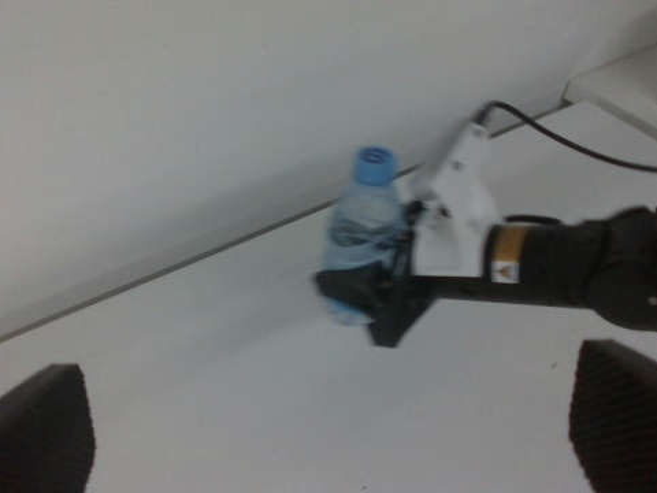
Operator: What's the length of the vector from the point at 404,111 to the point at 609,463? In metres, please. Reply in plain English.
Robot: 0.736 metres
Operator: The point at 515,62 and the point at 71,126: distance? In metres, please. Reply in plain English.
Robot: Around 0.608 metres, point to point.
Operator: Between the point at 70,256 and the point at 515,62, which is further from where the shot was taken? Reply in plain English.
Robot: The point at 515,62 is further away.
Operator: What's the spatial distance between the point at 531,58 and the point at 70,256? In metres, please. Reply in plain English.
Robot: Just about 0.673 metres.
